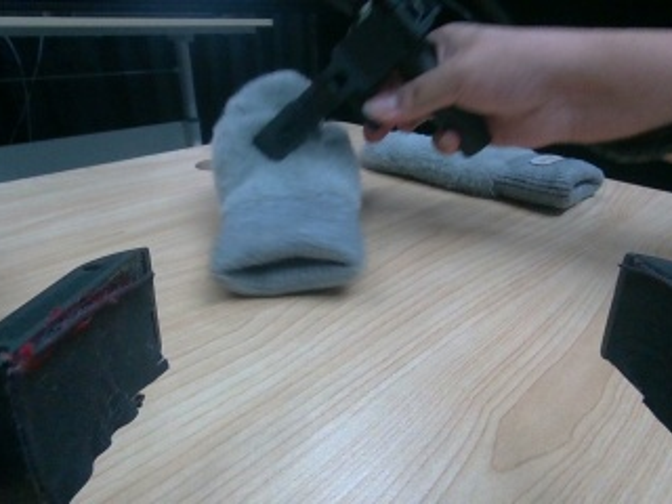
mitten position in the image: (286, 200)
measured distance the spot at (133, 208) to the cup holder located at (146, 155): not in frame
the spot at (433, 408) distance from viewpoint: 7.0 inches
point-to-point distance the spot at (639, 286)–the spot at (202, 175): 16.7 inches
